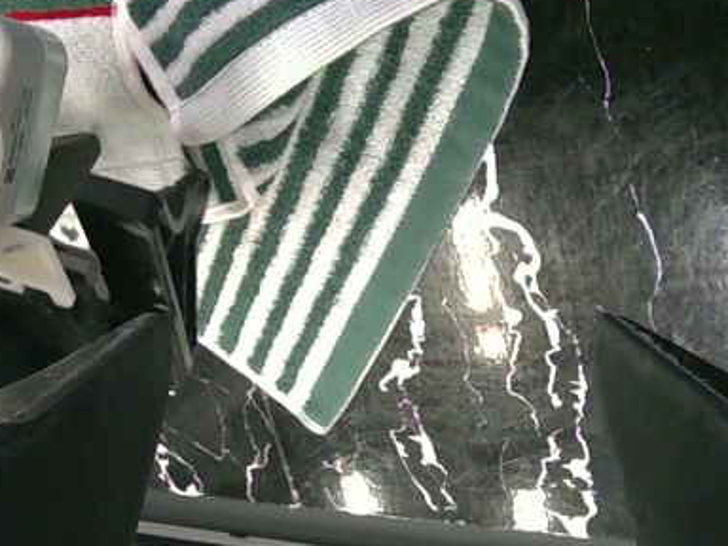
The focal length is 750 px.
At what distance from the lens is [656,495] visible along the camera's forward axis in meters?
0.116

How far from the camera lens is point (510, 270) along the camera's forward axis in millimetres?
272

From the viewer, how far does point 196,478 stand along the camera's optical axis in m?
0.402

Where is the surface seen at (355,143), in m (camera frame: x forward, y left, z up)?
(0.274, 0.003, 0.048)

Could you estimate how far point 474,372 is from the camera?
11.69 inches

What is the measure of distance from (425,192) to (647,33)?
92mm

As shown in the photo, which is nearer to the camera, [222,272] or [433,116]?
[433,116]

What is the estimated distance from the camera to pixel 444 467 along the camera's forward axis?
0.323m

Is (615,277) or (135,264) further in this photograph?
(615,277)

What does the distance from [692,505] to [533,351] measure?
0.180 meters

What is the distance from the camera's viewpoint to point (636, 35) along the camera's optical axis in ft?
0.727

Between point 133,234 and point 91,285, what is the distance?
0.018 meters

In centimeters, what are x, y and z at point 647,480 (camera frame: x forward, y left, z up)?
(12.0, -4.6, -3.3)

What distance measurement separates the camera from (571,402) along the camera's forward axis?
0.283 metres

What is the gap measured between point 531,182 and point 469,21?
59 mm

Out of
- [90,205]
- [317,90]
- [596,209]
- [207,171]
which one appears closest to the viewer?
[90,205]

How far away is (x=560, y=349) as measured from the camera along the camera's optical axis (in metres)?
0.276

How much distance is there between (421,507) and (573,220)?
157mm

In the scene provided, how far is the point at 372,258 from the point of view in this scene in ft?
0.960

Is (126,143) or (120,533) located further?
(126,143)

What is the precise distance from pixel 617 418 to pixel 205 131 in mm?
158

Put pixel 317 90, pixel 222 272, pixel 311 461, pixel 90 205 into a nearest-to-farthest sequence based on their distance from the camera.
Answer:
1. pixel 90 205
2. pixel 317 90
3. pixel 222 272
4. pixel 311 461

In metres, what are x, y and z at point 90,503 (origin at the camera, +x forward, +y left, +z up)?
(0.113, 0.041, -0.034)
